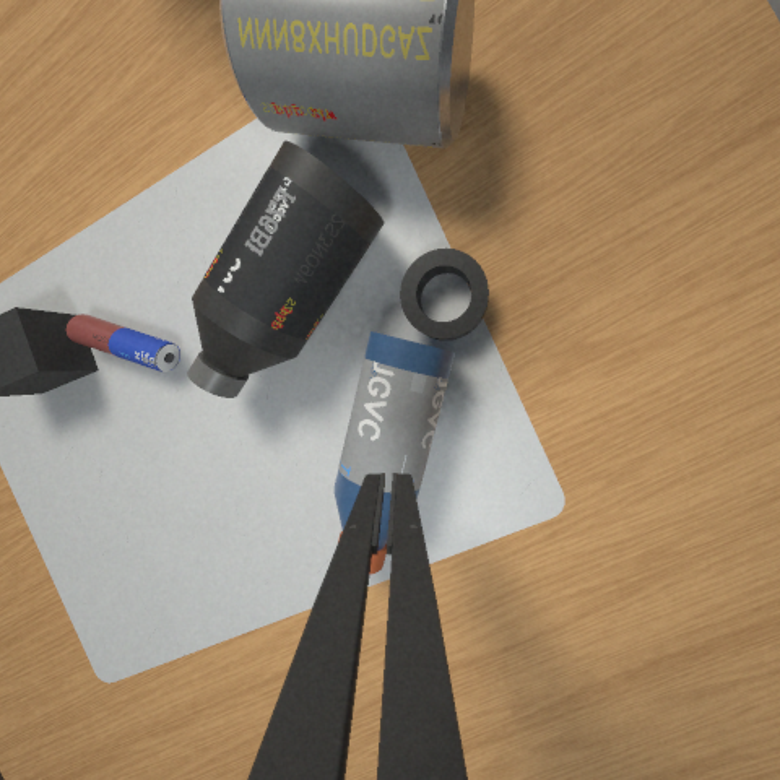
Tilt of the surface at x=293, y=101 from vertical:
22°
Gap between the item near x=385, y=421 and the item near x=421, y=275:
0.6 cm
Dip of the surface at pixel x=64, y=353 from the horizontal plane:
90°
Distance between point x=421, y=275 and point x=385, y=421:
8.7 cm
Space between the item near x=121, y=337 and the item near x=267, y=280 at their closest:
3.9 cm
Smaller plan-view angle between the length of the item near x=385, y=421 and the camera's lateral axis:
76°
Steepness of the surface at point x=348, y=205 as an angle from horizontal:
48°
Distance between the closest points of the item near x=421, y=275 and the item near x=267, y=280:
2.5 cm
